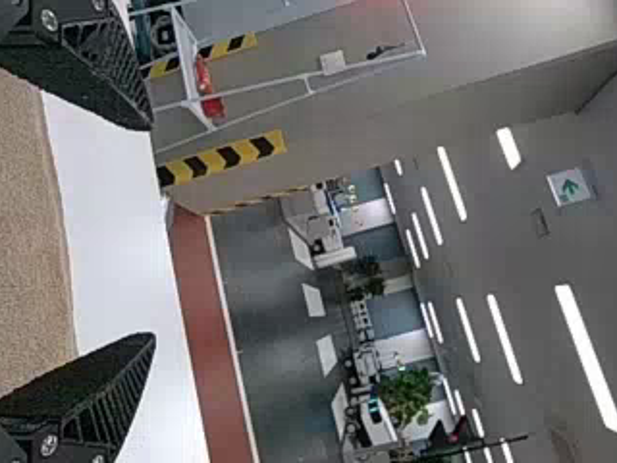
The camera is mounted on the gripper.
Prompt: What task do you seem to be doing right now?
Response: No clear task is visible, as the gripper is open and holding nothing.

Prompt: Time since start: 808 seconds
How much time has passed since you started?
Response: 808 seconds

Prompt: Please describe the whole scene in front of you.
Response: The view is tilted sideways and shows a large indoor space that looks like an office, with rows of bright ceiling lights and desks with plants in the background. Two black gripper fingers reach in at one edge, near a white surface and a tan textured one. A metal frame with a red object stands near a wall marked with yellow and black striped tape.

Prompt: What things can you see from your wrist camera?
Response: Gripper fingers, ceiling lights, hazard tape, plants, desks, a green sign

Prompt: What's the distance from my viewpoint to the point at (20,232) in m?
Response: 0.26 meters.

